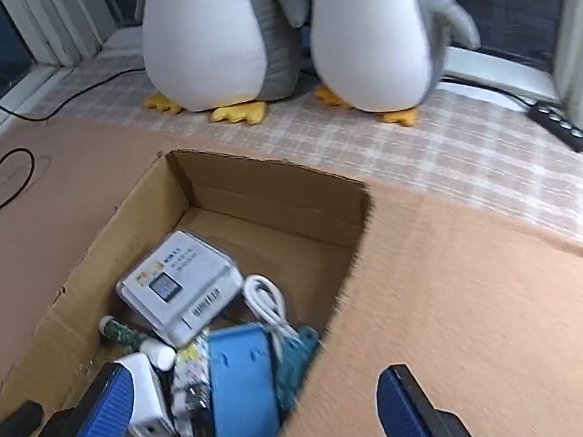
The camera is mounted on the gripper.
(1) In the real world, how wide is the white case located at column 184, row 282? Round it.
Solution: I'd put it at 6 cm.
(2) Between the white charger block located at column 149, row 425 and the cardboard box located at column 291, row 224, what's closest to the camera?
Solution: The white charger block, by the look of it.
